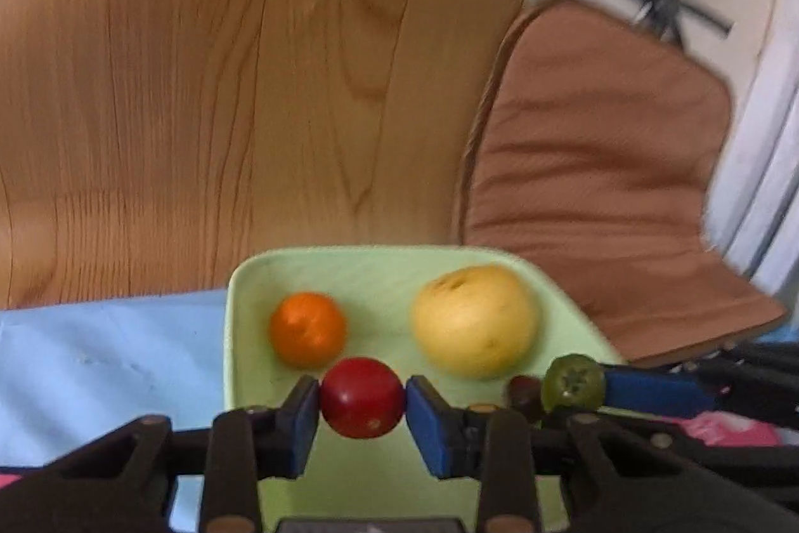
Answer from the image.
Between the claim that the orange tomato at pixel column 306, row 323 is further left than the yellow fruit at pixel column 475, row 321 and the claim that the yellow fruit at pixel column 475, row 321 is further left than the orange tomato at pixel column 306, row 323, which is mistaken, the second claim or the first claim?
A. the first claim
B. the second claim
B.
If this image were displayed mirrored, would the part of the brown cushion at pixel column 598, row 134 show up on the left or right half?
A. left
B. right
A.
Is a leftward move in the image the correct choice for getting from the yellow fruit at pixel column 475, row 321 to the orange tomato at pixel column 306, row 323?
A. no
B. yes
B.
